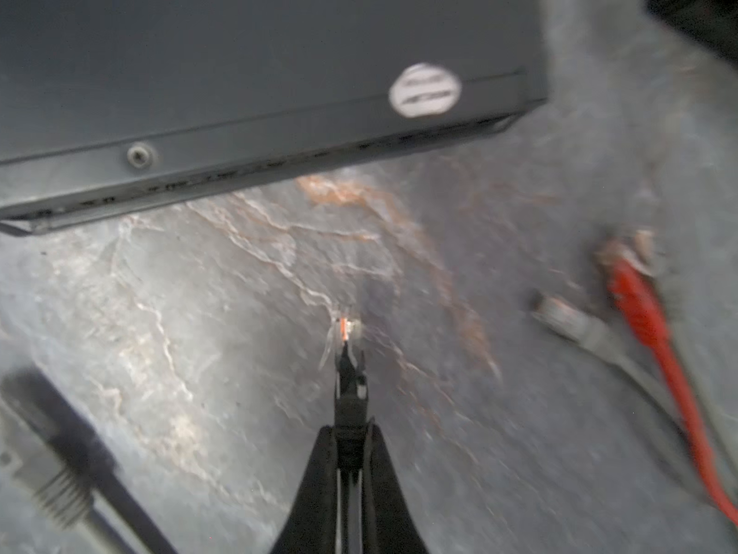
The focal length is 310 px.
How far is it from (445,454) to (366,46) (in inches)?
5.56

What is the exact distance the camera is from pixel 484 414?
13.9 centimetres

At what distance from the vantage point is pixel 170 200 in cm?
9.1

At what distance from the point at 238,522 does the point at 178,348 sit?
6.5cm

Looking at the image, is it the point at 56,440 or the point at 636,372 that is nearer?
the point at 56,440

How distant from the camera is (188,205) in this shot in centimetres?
9.4

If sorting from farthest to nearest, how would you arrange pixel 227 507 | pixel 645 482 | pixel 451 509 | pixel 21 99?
pixel 645 482 → pixel 451 509 → pixel 227 507 → pixel 21 99

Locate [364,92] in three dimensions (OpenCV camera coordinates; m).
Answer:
(-0.001, -0.046, 0.081)

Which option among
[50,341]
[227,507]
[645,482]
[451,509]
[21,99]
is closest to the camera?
[21,99]

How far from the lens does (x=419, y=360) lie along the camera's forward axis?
12.6 cm

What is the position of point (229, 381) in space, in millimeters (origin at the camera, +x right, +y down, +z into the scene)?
(-48, 34, 105)

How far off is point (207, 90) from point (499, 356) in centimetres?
13.6

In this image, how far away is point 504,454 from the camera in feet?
0.47

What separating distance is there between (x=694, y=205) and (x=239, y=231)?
0.676ft

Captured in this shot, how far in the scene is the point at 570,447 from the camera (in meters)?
0.16

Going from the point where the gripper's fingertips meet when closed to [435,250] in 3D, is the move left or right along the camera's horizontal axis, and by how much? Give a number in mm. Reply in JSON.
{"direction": "right", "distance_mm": 34}

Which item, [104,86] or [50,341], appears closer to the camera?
[104,86]

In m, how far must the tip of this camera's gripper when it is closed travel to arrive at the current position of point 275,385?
0.03

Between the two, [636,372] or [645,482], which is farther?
[645,482]

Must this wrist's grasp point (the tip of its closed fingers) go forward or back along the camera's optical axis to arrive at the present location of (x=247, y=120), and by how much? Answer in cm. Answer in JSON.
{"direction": "back", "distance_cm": 2.2}

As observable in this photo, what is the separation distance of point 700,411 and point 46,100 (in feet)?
0.96

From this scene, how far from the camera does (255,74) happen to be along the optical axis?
0.07 m

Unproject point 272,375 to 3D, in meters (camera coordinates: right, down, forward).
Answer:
(-0.034, 0.032, 0.109)

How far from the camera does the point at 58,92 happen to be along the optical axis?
0.06 metres

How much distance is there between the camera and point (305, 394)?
4.47 inches

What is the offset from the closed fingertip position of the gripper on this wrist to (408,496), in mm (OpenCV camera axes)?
(24, 37, 37)

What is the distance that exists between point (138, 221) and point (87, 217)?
1.3cm
